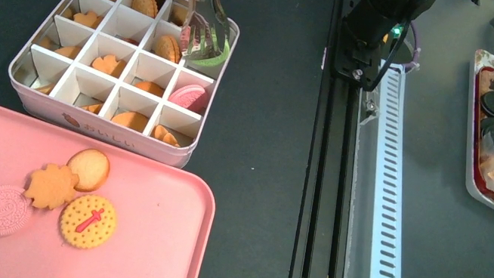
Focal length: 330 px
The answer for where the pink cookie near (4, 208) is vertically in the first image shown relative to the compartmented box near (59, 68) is down.
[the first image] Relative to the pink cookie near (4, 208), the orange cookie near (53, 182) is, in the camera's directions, 38 millimeters right, 22 millimeters up and 11 millimeters forward.
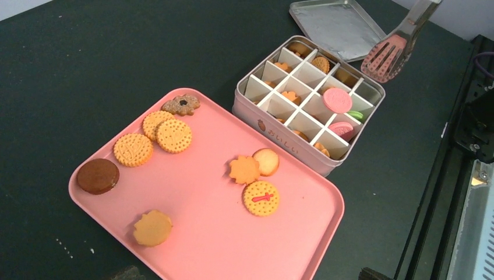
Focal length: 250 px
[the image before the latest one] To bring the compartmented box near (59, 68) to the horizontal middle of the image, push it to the right.
